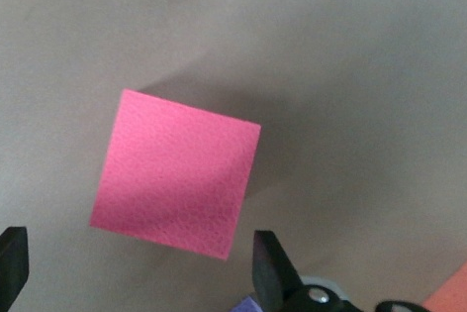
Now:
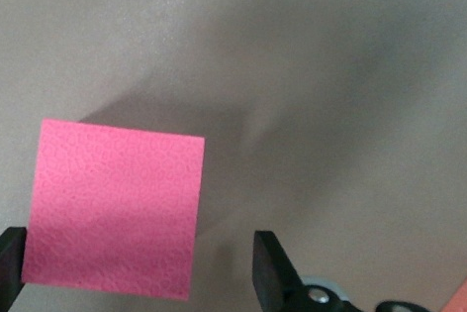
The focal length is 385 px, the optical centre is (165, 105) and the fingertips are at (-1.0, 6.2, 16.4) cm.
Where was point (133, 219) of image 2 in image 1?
[190, 185]
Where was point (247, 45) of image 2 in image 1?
[291, 40]
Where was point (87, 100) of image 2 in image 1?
[144, 75]
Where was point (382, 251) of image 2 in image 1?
[388, 239]
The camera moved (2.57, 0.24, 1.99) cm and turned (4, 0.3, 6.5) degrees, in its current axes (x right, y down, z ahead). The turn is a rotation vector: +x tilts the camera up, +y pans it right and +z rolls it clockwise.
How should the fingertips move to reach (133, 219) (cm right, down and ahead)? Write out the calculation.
In image 1: (190, 185)
Lens distortion: small
With the camera's turn undone = (190, 185) rotated by (-4, -0.3, -6.5) degrees = (199, 210)
Shift in x = 199 - 133 = 66 px
Pixels from centre = 199 - 165 = 34 px
Depth = (focal length * move right - pixels from centre * move ahead) / shift = (385 * 2.57 - 34 * 1.99) / 66 = (989.45 - 67.66) / 66 = 921.79 / 66 = 14.0 cm
Right of the camera = (x - centre x) * depth / focal length = (133 - 165) * 14.0 / 385 = -1.2 cm
Down from the camera = (y - centre y) * depth / focal length = (219 - 105) * 14.0 / 385 = 4.1 cm
Offset = (right, down, depth) - fingertips = (-1.2, 4.1, 14.0) - (-1.0, 6.2, 16.4) = (-0.2, -2.1, -2.4) cm
Between the fingers? no
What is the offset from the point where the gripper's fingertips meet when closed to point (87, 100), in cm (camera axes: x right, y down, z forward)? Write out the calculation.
In image 1: (144, 75)
Lens distortion: small
With the camera's turn undone = (144, 75) rotated by (-4, -0.3, -6.5) degrees = (140, 105)
Shift in x = 140 - 87 = 53 px
Pixels from centre = 140 - 165 = -25 px
Depth = (focal length * move right - pixels from centre * move ahead) / shift = (385 * 2.57 - (-25) * 1.99) / 53 = (989.45 - (-49.75)) / 53 = 1039.2 / 53 = 19.6 cm
Right of the camera = (x - centre x) * depth / focal length = (87 - 165) * 19.6 / 385 = -4.0 cm
Down from the camera = (y - centre y) * depth / focal length = (100 - 105) * 19.6 / 385 = -0.3 cm
Offset = (right, down, depth) - fingertips = (-4.0, -0.3, 19.6) - (-1.0, 6.2, 16.4) = (-3.0, -6.5, 3.2) cm
Between the fingers? no
